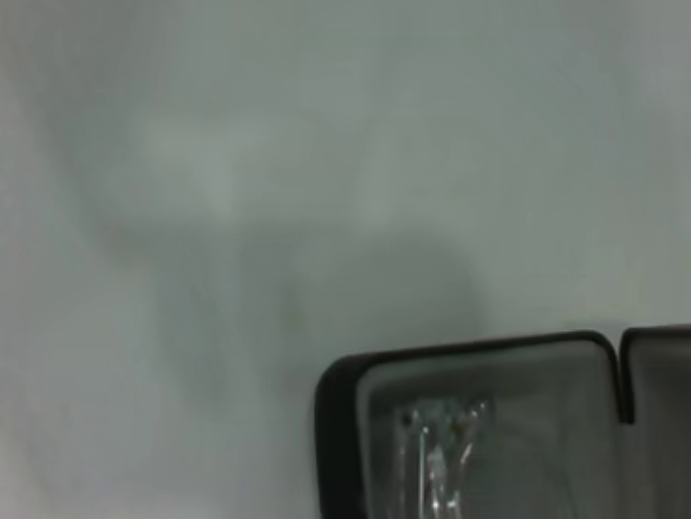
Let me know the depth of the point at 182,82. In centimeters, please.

roughly 18.8cm

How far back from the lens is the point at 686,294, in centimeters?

roughly 25.0cm

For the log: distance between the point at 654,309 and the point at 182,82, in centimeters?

roughly 11.6cm

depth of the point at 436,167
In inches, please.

roughly 8.5in

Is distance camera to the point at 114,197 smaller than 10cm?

no

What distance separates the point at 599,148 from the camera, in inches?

roughly 9.4in

